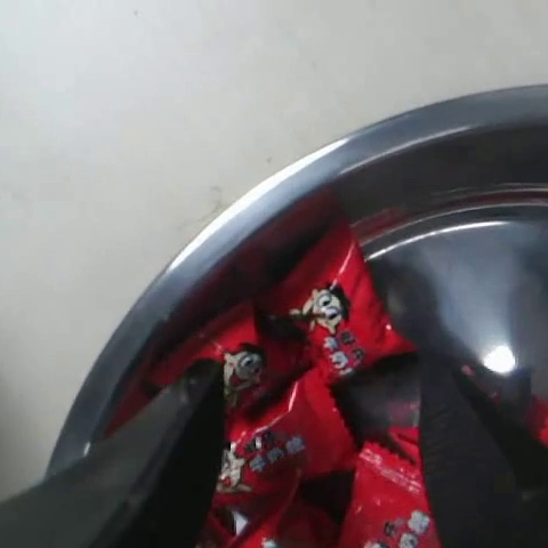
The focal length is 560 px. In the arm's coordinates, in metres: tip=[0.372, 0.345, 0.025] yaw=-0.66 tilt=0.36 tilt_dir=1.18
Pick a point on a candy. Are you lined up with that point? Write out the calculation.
Candy: at (328, 297)
Going straight down, the gripper lands at: (333, 374)
Error right in the picture ≈ -0.002 m
Error up in the picture ≈ 0.020 m
Picture right, in the arm's axes = (cos(yaw), sin(yaw)) = (cos(-0.66), sin(-0.66)) = (0.790, -0.613)
Picture up, in the arm's axes = (-sin(yaw), cos(yaw)) = (0.613, 0.790)
Move = error right * picture right + error up * picture up = -0.002 * (0.790, -0.613) + 0.020 * (0.613, 0.790) = (0.011, 0.017) m
Target = tip + move = (0.372, 0.345) + (0.011, 0.017) = (0.383, 0.362) m
Length of the move = sqrt(0.011^2 + 0.017^2) = 0.02025 m
Lined up (within 0.02 m)? 0.02025 >= 0.02, so no
